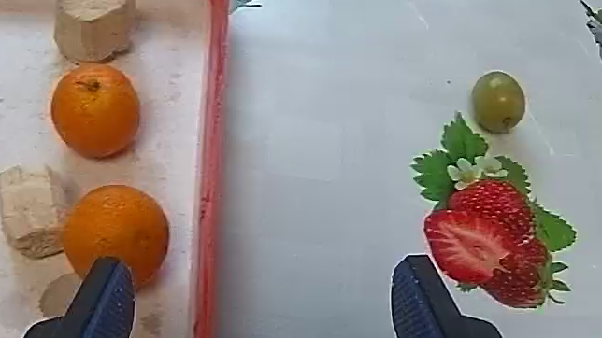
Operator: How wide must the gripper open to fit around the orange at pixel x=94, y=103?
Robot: approximately 0.034 m
